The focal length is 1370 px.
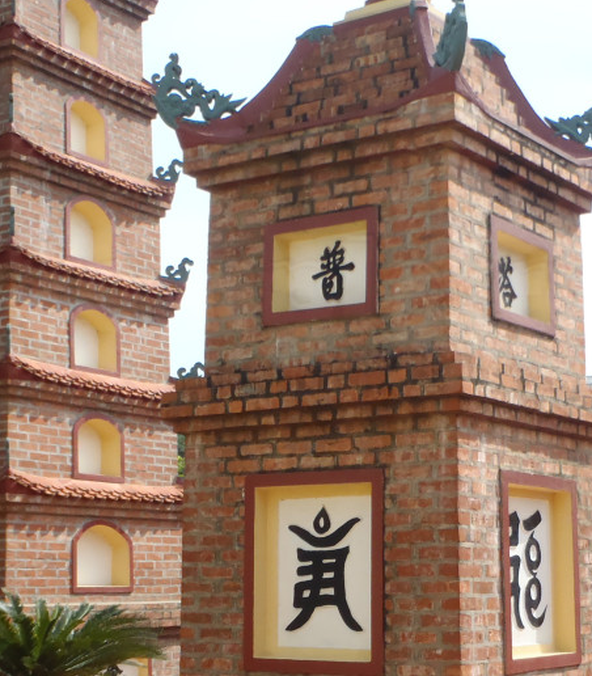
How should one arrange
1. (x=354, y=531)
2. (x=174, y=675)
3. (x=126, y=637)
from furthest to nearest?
(x=174, y=675)
(x=126, y=637)
(x=354, y=531)

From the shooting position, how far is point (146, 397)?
16724 millimetres

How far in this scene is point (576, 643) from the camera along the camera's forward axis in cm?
891

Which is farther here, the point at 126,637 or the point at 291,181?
the point at 126,637

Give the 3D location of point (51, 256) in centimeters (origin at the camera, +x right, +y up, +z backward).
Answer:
(-281, 95, -1604)

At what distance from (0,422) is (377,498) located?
25.9 feet

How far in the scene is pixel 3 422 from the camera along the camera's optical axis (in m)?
15.1

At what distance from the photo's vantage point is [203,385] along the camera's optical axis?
895cm

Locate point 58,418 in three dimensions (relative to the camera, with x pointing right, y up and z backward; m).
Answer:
(-2.67, -0.90, -15.75)

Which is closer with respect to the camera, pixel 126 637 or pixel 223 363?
pixel 223 363

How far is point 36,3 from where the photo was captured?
16.4 meters

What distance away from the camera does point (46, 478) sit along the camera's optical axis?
15347mm

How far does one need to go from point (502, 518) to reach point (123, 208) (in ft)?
32.5

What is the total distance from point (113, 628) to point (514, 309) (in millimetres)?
4712

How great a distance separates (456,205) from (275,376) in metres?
1.58

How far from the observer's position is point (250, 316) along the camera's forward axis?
8.96 meters

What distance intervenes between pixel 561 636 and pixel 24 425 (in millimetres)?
7996

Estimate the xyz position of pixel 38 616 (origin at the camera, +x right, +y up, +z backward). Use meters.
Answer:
(-2.07, -2.24, -11.33)

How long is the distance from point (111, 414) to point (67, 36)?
15.4 feet

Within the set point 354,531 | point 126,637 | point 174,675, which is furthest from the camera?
point 174,675

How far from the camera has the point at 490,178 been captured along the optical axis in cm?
876

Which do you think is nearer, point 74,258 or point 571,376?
point 571,376

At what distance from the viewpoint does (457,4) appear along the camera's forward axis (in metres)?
8.21
